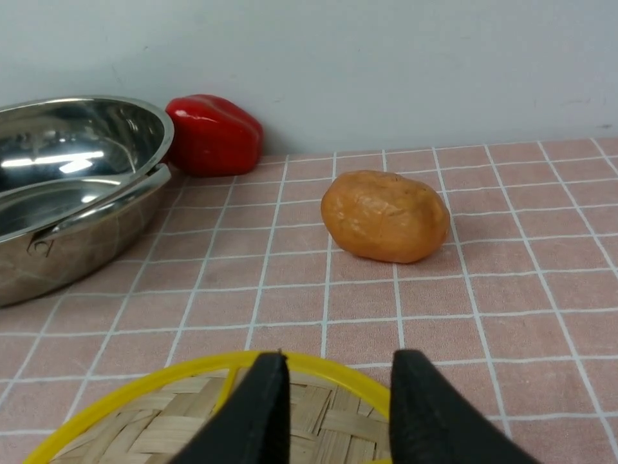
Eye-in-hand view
The point at (275, 146) — depth?
A) 60.2 centimeters B) 263.3 centimeters C) 125.9 centimeters D) 550.9 centimeters
=> A
Can you tell how far the point at (280, 365) is from the camera?
A) 6.6 centimeters B) 2.5 centimeters C) 10.7 centimeters D) 4.1 centimeters
=> C
Out of the point at (429, 375) and the point at (322, 337), which one is the farther away?
A) the point at (429, 375) B) the point at (322, 337)
=> B
